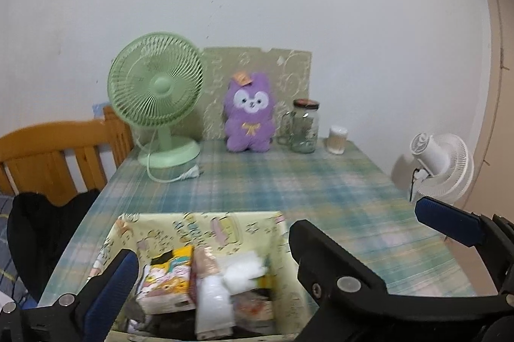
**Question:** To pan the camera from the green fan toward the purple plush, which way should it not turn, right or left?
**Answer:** Left

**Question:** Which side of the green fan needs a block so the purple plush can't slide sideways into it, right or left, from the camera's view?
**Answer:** Right

